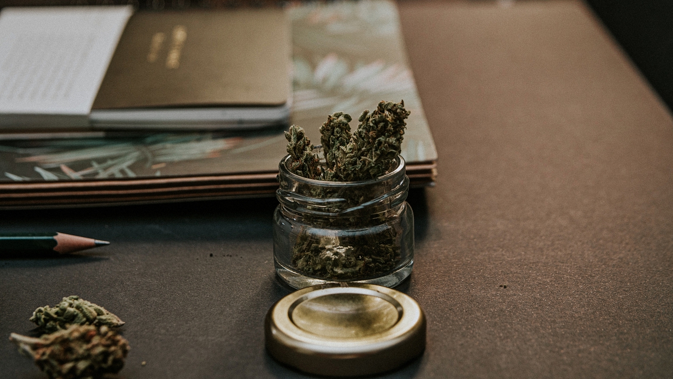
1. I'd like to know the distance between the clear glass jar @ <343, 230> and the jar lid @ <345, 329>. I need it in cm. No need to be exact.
4cm
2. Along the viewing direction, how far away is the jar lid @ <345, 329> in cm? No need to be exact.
27cm
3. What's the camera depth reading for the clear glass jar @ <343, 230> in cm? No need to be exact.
29cm
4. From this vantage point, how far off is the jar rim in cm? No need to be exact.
29cm
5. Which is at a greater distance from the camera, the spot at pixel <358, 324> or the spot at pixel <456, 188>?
the spot at pixel <456, 188>
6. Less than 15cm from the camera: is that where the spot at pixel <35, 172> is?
no
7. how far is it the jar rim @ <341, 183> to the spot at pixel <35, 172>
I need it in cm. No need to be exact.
14cm
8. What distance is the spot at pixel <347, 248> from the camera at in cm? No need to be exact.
30cm
